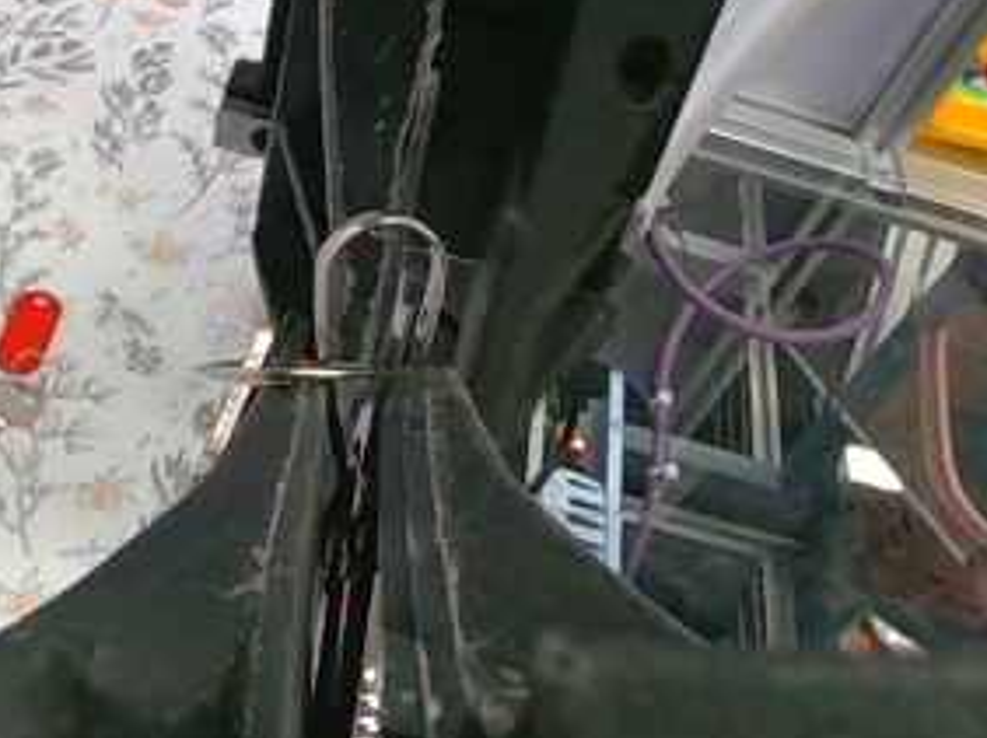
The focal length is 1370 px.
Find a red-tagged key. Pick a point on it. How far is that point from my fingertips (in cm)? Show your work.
Where the fingertips would meet: at (348, 391), depth ≈ 14.9 cm
Red-tagged key: at (19, 348), depth ≈ 61.1 cm
Forward = object depth - fingertip depth = 61.1 - 14.9 = 46.2 cm
Right of the fingertips ≈ -16.0 cm
Down from the fingertips ≈ 3.8 cm
Total distance = √(forward² + right² + down²) = √(46.2² + (-16.0)² + 3.8²) = 49.0 cm
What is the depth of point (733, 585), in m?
0.63
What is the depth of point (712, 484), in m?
0.67
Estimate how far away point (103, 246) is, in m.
0.67
